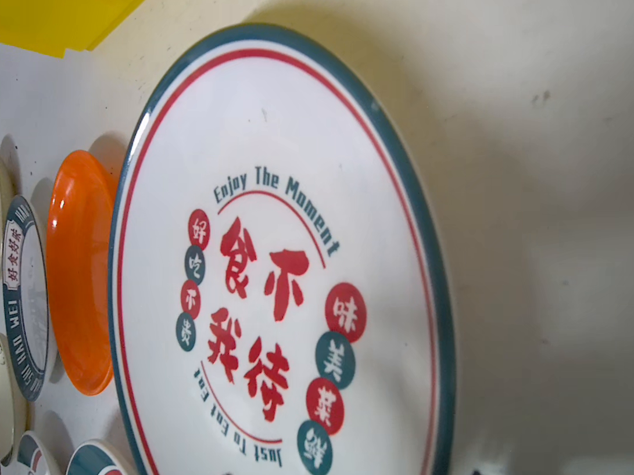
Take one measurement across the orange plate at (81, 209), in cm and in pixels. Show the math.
True size: about 15.4 cm
Edges: (77, 389), (83, 151)
Apparent size = sqrt((83 - 77)^2 + (389 - 151)^2) = 238 px
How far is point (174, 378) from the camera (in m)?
0.20
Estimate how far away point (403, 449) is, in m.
0.12
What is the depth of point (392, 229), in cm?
11.1
